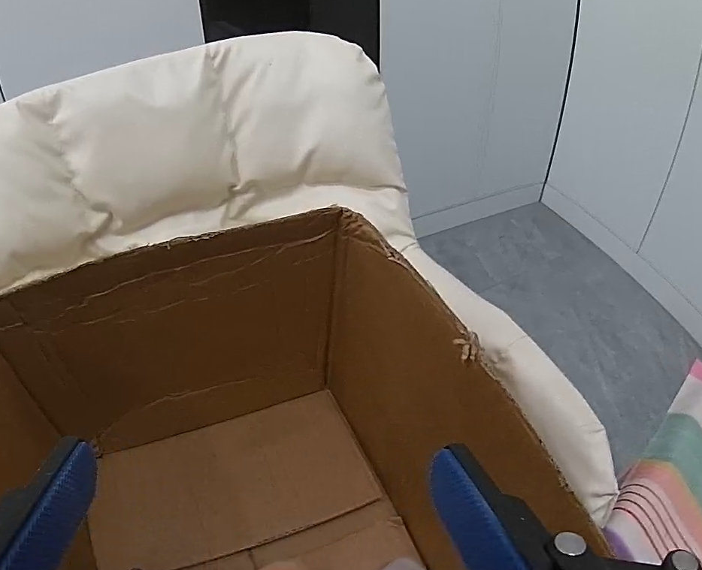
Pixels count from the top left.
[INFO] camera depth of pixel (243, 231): 30.2 centimetres
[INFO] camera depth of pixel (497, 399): 22.5 centimetres
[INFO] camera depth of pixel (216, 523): 34.6 centimetres
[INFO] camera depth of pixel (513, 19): 104.5 centimetres
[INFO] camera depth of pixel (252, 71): 43.2 centimetres
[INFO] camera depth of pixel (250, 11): 73.9 centimetres
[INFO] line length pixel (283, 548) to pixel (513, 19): 127.4 centimetres
